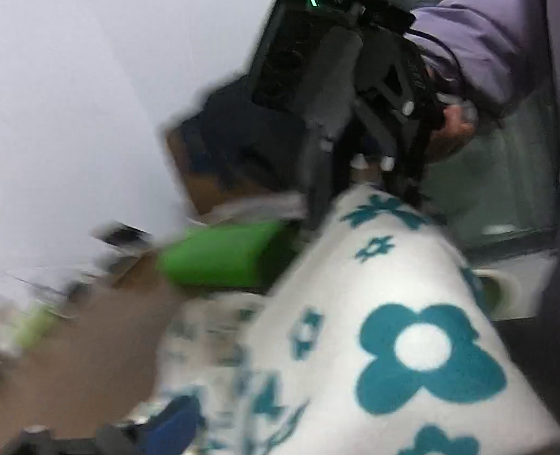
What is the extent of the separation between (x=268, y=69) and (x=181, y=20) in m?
1.059

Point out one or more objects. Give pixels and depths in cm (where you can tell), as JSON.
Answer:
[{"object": "flowered garment", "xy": [409, 351]}, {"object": "tabletop", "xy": [88, 351], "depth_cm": 39.8}]

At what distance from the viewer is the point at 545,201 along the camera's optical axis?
44.49 inches

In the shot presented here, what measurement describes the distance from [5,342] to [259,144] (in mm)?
656

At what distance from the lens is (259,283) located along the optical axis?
0.337 metres

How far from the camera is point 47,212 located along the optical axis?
2.702 feet

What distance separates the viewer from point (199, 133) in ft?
3.173

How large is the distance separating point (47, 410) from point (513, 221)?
53.27 inches

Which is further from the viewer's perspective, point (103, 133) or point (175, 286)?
point (103, 133)

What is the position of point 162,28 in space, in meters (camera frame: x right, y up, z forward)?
(-0.359, 0.620, 1.087)

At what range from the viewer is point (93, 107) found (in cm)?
101.5

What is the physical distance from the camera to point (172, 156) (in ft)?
3.459

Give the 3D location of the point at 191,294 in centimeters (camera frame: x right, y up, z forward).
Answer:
(-9.2, -6.7, 40.5)

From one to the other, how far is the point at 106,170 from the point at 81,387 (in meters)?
0.784

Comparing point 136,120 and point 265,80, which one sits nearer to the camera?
point 265,80

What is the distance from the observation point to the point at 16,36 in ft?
2.721

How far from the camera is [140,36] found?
110.6cm

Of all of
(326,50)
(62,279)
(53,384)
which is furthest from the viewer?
(62,279)
